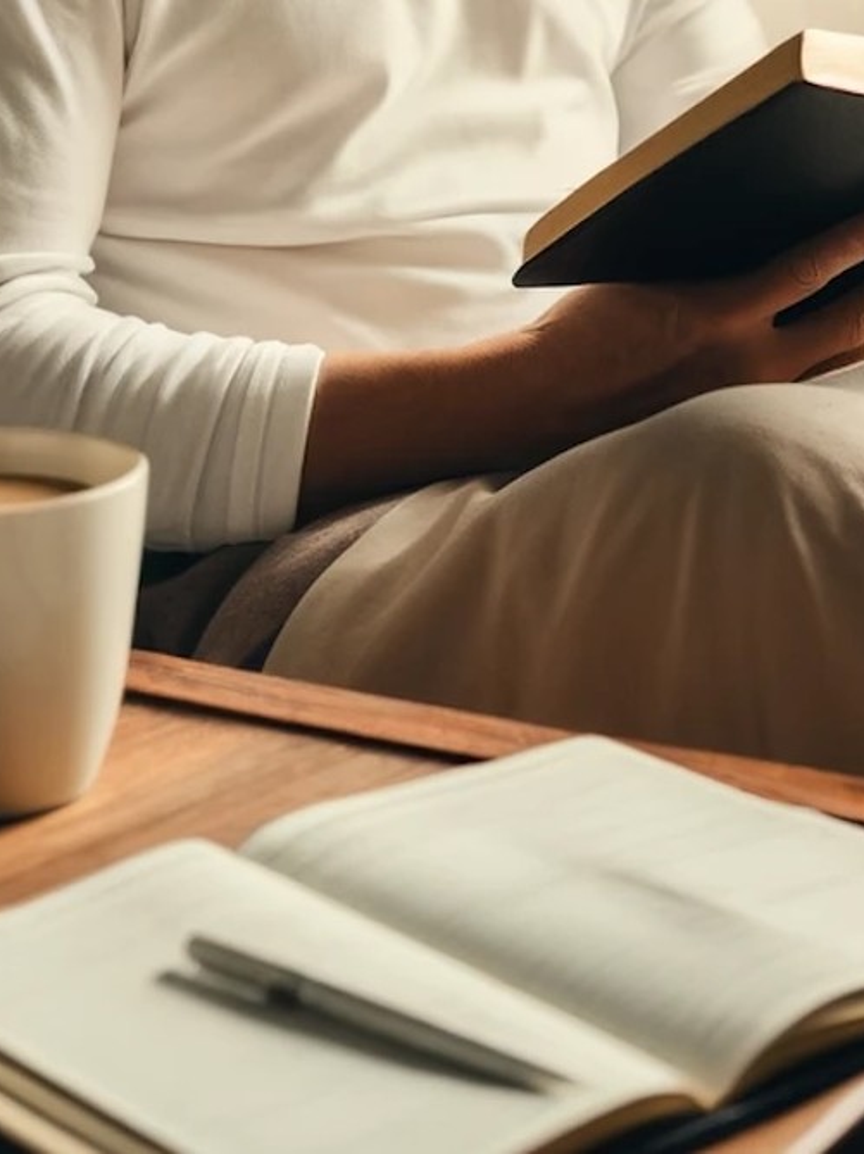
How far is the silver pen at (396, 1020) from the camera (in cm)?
55.3
